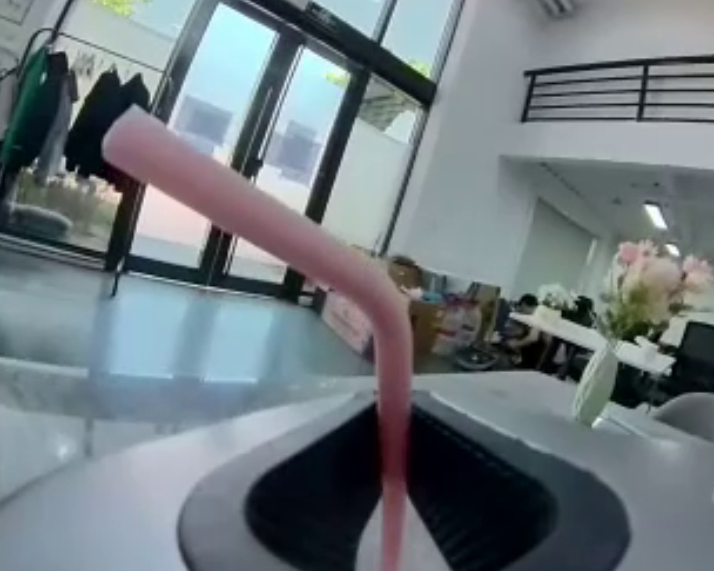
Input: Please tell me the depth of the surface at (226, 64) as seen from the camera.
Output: 249 cm
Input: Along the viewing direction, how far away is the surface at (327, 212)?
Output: 343 cm
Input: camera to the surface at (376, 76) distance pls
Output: 321 cm
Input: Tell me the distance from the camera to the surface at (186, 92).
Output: 242 cm
